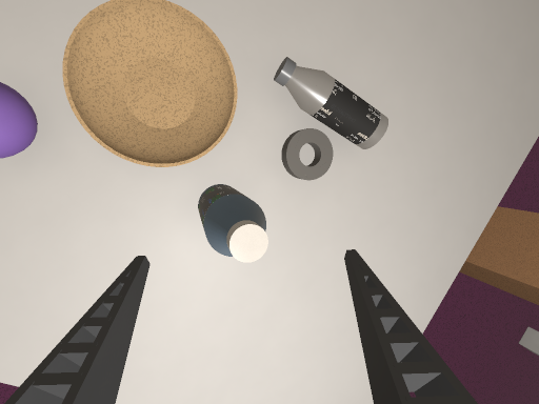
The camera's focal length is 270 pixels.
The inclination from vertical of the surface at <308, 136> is 90 deg.
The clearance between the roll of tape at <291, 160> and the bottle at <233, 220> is 7 centimeters.
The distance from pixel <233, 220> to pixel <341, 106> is 21 centimeters.
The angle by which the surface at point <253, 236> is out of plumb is 90 deg.
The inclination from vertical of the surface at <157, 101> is 90 deg.
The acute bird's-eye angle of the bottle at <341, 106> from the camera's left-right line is 27 deg.
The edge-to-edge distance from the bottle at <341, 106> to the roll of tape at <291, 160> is 1 centimeter.
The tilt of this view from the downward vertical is 20 deg.
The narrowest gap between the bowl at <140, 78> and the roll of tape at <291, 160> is 8 centimeters.
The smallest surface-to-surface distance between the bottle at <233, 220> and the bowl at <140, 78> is 4 centimeters.
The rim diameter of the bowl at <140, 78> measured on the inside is 16 centimeters.
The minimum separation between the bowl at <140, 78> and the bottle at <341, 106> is 5 centimeters.
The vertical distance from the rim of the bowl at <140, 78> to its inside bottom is 4 centimeters.
